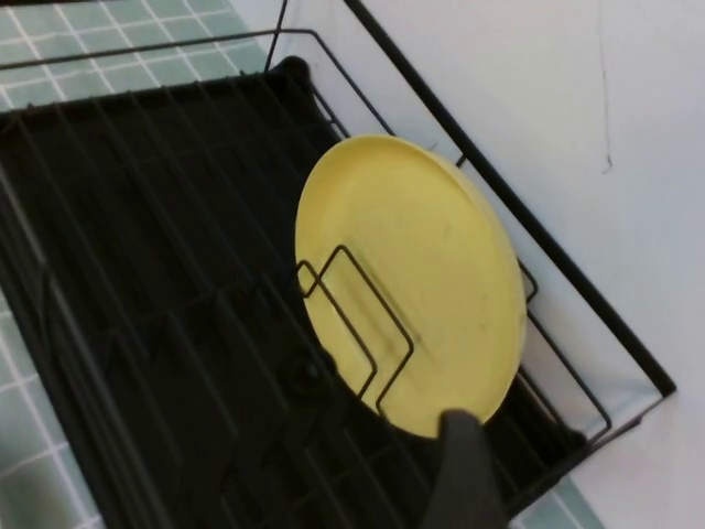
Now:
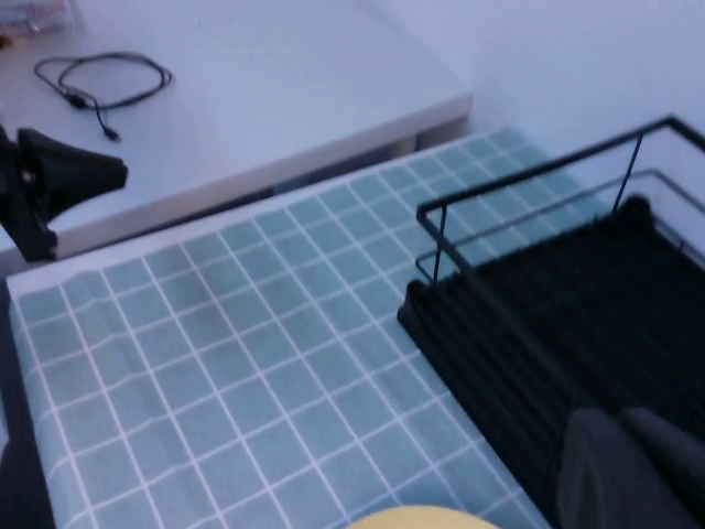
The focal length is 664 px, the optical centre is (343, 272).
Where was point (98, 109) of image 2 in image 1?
out of view
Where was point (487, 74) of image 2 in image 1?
out of view
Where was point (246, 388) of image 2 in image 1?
out of view
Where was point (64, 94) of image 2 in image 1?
out of view
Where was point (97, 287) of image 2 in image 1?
out of view
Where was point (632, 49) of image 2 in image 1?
out of view
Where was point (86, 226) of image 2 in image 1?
out of view
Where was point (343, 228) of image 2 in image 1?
out of view
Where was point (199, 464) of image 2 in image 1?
out of view
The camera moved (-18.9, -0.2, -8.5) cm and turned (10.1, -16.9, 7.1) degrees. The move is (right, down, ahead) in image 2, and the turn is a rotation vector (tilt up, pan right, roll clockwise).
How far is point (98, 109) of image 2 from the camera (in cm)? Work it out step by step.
Same point in image 1: out of view, so can't triangulate
Estimated depth: about 76.1 cm
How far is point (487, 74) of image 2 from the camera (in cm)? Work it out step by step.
Same point in image 1: out of view, so can't triangulate
Estimated depth: about 83.2 cm
